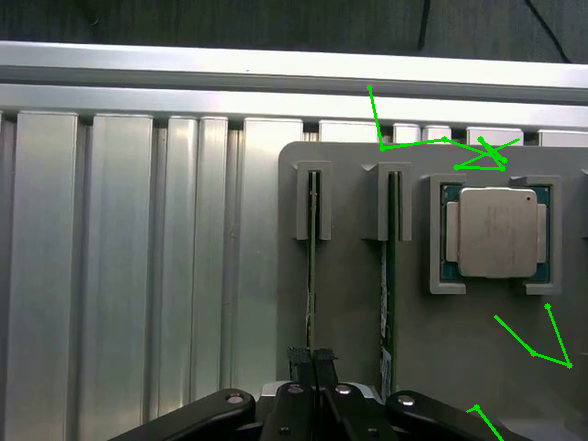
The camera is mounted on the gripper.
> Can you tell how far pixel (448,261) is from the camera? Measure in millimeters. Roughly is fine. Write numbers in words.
one hundred seventy-three millimetres
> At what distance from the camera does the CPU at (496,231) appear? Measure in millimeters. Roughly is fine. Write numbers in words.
one hundred seventy-one millimetres
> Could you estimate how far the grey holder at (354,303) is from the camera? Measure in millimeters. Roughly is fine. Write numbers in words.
one hundred eighty-two millimetres
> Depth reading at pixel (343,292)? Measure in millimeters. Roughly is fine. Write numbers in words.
one hundred eighty-two millimetres
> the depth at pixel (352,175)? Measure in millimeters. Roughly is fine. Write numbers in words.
one hundred eighty-four millimetres
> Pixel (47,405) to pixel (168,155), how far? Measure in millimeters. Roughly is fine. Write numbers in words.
one hundred forty-five millimetres
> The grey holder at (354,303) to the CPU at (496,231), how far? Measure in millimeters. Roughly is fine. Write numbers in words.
seventy-six millimetres
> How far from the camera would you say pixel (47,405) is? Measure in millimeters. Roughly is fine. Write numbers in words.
one hundred eighty-five millimetres
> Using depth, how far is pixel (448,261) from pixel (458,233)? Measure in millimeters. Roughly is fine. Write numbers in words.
fifteen millimetres
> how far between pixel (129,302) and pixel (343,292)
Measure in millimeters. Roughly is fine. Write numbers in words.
one hundred eleven millimetres
